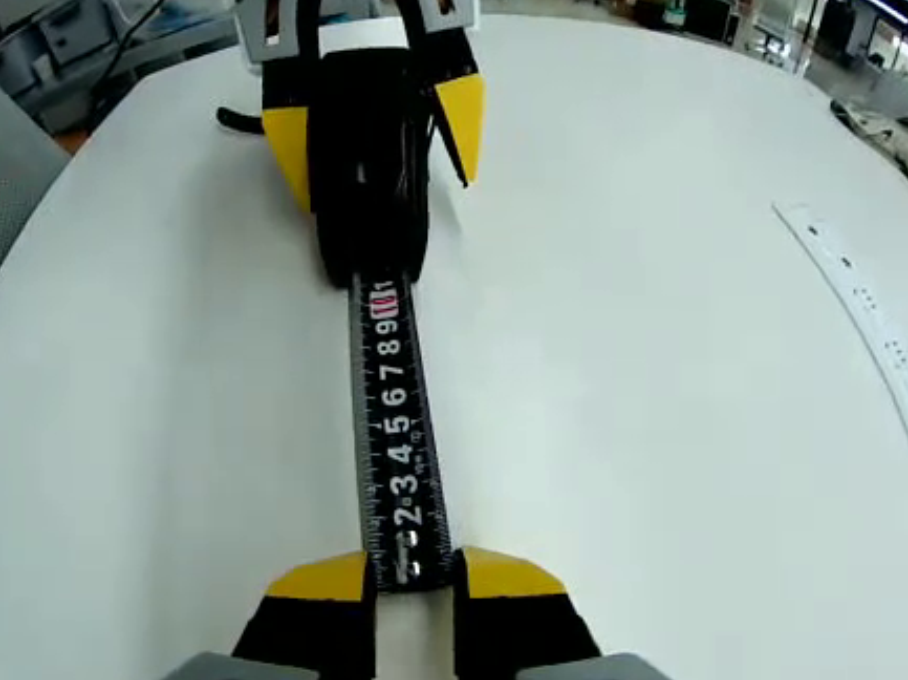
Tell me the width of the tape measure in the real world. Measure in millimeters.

Around 22 millimeters

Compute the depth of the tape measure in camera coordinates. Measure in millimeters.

Around 121 millimeters

